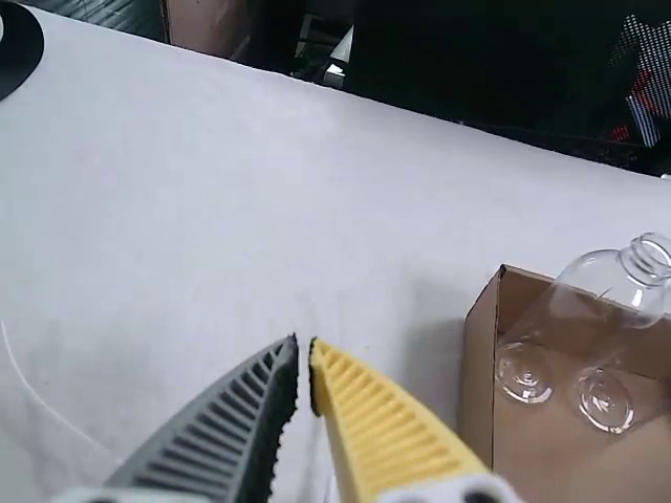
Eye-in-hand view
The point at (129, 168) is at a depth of 32.1 cm.
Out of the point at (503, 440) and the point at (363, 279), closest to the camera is the point at (503, 440).
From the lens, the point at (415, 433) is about 9.4 cm away.
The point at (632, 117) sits 59.9 cm from the camera.
